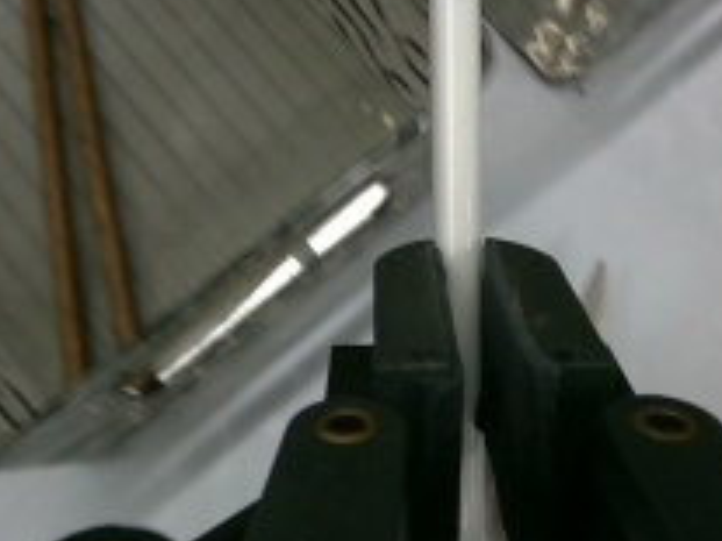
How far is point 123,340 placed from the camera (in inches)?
9.28

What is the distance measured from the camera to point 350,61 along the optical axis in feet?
0.833

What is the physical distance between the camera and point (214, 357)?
22.7cm

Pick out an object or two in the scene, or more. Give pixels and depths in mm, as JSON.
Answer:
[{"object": "white chopstick", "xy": [455, 95], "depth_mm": 86}]

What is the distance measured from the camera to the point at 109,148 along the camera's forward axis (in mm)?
250

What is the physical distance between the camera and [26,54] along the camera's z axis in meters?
0.258

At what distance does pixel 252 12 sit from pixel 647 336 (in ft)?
0.554

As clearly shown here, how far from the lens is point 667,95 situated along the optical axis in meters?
0.249

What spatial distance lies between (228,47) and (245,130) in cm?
3.1

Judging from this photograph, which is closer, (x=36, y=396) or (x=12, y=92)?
(x=36, y=396)

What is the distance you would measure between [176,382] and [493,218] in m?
0.110

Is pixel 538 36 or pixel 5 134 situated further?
pixel 5 134

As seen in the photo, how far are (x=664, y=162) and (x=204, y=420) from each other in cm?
16.9

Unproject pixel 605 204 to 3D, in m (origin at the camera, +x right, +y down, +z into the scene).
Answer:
(0.080, -0.022, 0.243)

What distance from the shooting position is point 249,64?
254 millimetres

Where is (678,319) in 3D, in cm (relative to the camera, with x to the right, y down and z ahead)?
(10.0, 1.5, 23.5)

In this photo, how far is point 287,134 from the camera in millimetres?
249
